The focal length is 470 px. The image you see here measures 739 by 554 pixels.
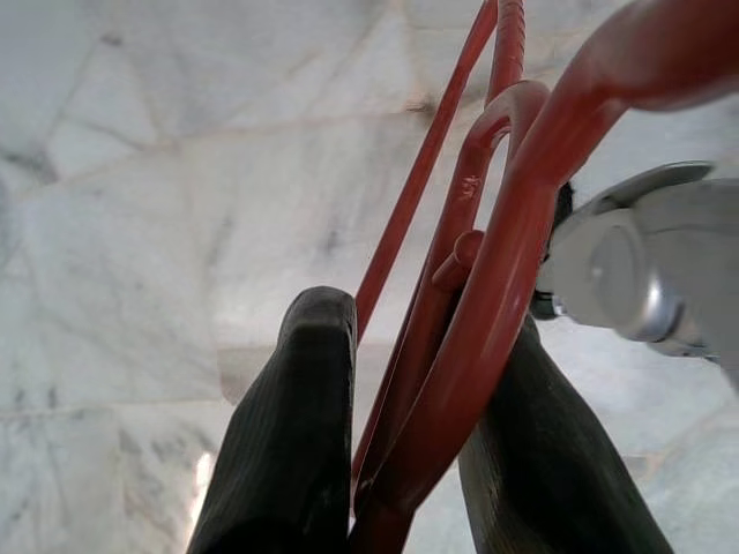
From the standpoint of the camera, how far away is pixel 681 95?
0.271ft

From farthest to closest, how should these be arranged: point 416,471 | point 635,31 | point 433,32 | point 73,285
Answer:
point 73,285, point 433,32, point 635,31, point 416,471

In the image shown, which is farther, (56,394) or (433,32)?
(56,394)

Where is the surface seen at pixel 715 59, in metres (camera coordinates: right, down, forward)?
(0.057, -0.036, 0.077)

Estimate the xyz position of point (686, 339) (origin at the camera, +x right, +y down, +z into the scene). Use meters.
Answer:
(0.163, 0.034, 0.241)

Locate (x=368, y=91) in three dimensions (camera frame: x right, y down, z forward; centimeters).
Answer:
(-0.6, -23.9, 60.7)

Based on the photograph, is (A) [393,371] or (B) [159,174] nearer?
(A) [393,371]

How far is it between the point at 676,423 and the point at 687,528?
16.4 centimetres

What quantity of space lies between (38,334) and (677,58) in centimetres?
97.8

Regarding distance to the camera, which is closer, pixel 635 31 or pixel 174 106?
pixel 635 31

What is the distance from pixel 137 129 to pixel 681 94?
2.409 ft

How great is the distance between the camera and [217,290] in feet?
2.307

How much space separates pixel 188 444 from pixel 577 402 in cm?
84.1

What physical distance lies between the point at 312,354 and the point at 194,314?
71.0 centimetres

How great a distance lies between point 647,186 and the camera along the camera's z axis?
10.19 inches

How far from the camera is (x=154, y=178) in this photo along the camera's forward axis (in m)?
0.685

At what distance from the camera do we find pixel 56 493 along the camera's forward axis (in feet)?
2.857

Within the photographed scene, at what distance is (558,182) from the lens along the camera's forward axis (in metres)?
0.080

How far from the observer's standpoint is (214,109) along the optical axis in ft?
2.114

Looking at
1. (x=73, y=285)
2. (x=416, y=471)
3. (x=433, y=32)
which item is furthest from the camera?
(x=73, y=285)

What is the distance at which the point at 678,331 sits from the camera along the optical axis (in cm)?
24.0

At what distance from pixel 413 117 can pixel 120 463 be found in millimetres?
771

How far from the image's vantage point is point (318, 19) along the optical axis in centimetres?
59.9
